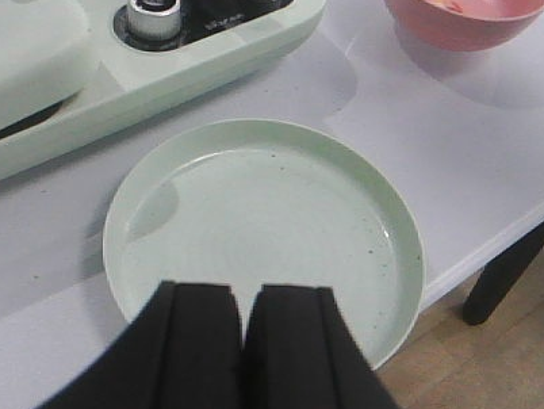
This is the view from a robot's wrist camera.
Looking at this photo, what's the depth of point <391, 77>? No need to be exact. About 513mm
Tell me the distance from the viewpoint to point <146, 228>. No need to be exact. About 394mm
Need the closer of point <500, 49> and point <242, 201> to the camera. Point <242, 201>
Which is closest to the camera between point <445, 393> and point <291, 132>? Point <291, 132>
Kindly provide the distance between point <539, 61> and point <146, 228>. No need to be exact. About 357mm
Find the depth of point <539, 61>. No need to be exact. About 550mm
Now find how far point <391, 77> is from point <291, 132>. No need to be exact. About 120mm
